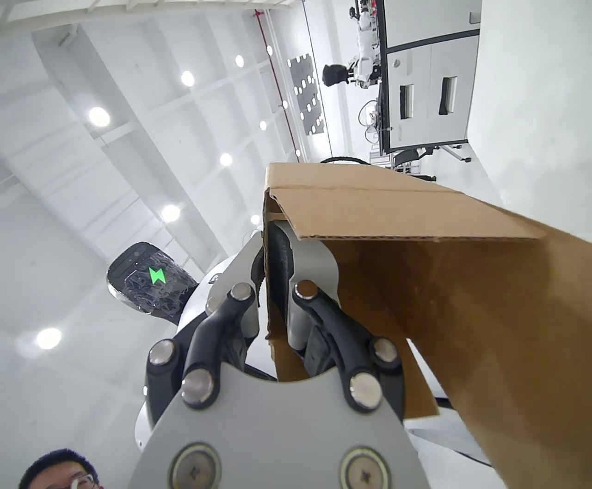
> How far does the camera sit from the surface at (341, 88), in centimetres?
About 534.0 centimetres.
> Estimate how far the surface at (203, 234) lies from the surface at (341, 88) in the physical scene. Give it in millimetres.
About 4804 millimetres.
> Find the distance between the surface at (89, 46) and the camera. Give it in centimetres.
About 278.0 centimetres.
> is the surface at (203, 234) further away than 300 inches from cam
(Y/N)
N.
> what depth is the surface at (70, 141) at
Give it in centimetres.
About 255.0 centimetres.
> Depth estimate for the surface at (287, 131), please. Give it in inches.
About 259.5 inches.
